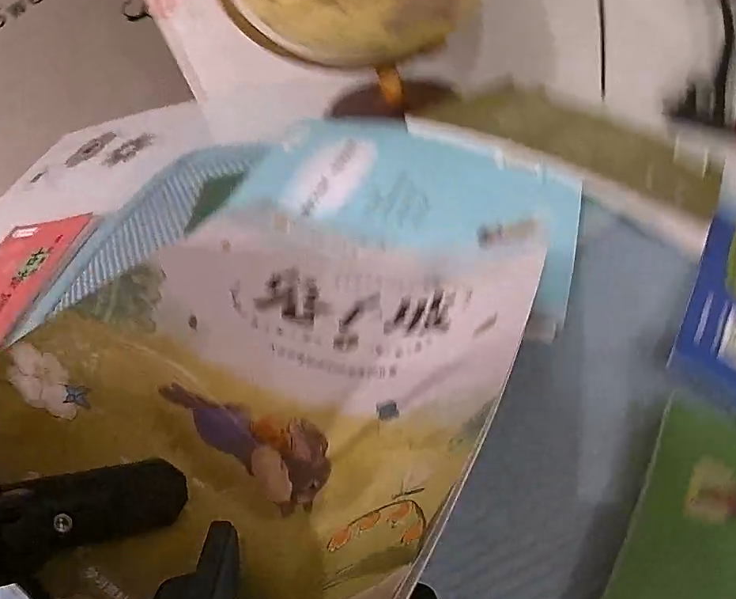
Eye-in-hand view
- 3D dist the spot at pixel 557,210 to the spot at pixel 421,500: 0.20 m.
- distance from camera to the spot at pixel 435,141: 0.33 m.
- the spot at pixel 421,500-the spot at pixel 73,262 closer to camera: The spot at pixel 421,500.
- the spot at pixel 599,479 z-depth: 0.16 m.
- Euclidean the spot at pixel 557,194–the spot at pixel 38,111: 1.71 m.
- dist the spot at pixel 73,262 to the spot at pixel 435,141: 0.30 m.
